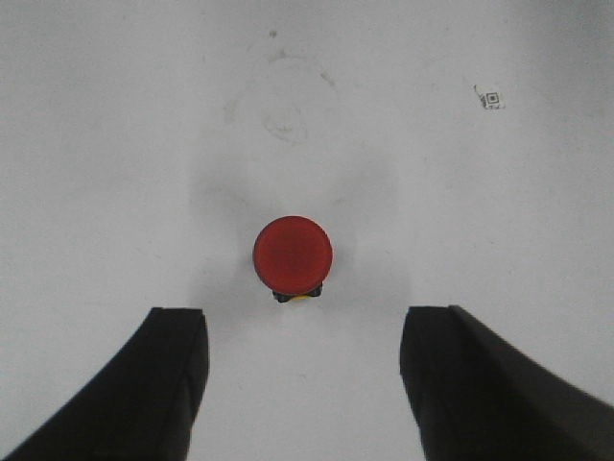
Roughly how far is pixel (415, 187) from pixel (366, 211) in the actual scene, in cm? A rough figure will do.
~4 cm
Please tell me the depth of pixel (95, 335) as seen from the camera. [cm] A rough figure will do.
~29 cm
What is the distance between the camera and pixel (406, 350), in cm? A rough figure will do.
~11 cm
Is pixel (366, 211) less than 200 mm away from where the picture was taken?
no
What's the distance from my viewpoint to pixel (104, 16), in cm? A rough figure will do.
~33 cm
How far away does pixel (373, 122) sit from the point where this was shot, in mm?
~326 mm
